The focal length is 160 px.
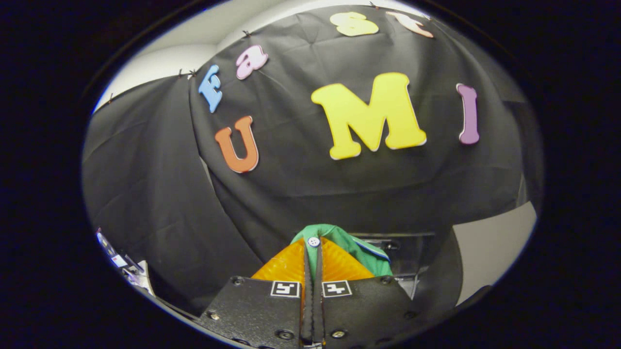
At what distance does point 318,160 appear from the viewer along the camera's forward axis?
1.977 feet

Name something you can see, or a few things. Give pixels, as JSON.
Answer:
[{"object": "green garment", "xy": [361, 248]}, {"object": "pale wall", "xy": [490, 242]}]

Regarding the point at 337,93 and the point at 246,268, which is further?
the point at 246,268

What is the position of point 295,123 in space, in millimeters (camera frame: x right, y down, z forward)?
(-76, -236, 582)

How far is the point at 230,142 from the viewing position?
730 mm

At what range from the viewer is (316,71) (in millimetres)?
468

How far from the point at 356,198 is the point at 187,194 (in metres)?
0.884

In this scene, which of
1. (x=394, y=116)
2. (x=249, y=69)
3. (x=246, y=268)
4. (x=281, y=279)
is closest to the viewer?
(x=281, y=279)

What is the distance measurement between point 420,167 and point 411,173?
0.046m

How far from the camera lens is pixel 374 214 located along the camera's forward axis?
629 mm

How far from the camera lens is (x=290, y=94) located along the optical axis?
21.20 inches

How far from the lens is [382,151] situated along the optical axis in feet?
1.675

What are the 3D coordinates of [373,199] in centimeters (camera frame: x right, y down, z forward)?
(23.7, 11.0, 60.0)

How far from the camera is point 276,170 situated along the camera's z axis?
0.693 m

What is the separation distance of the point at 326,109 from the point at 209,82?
2.847ft

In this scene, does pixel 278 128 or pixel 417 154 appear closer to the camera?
pixel 417 154

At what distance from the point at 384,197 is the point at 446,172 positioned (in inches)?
11.83

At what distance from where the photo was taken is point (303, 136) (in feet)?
1.939
